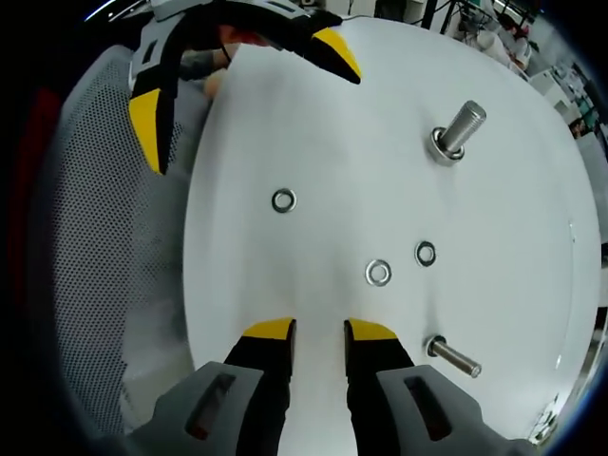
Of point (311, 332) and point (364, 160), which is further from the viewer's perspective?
point (364, 160)

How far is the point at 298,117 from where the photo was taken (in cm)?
16.7

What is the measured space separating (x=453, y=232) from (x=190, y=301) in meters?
0.230

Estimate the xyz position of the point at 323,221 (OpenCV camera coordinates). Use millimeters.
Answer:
(9, -8, 147)

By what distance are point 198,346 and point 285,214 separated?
0.460ft

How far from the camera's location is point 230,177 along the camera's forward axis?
161 mm

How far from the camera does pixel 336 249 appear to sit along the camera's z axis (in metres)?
0.143

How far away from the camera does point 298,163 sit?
0.157 meters

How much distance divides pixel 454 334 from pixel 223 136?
28.0 cm

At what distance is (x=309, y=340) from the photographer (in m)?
0.132

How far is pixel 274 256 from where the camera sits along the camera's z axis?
0.477 feet

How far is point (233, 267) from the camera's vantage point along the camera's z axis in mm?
146

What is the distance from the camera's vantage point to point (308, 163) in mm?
157

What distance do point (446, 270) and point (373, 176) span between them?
97 mm

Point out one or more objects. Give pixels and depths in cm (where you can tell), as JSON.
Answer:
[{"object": "mesh chair", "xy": [104, 247]}, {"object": "large upright bolt", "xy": [457, 129], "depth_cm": 10.9}, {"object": "small upright bolt", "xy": [455, 355], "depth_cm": 8.4}]

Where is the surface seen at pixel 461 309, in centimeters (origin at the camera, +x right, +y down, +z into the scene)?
(12.6, 6.4, 12.5)

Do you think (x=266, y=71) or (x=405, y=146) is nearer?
(x=405, y=146)

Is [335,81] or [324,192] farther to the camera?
[335,81]
